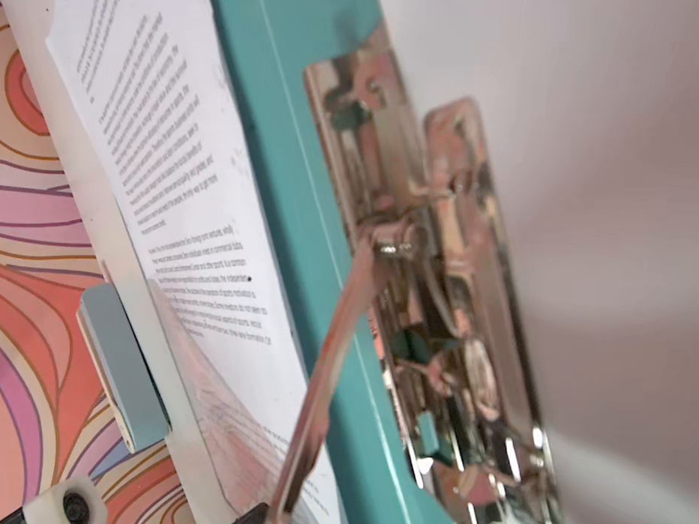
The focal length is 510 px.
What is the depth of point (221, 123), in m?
0.142
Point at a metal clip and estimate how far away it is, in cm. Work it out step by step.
Position in the image: (409, 175)
Endpoints: (374, 32), (504, 518)
Apparent span = √((504 − 374)² + (518 − 32)²) = 503 px
Real span ≈ 8.1 cm
Depth = focal length × real span ÷ apparent span = 510 × 8.1 ÷ 503 = 8.2 cm
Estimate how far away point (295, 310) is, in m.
0.145
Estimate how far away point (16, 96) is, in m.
0.556
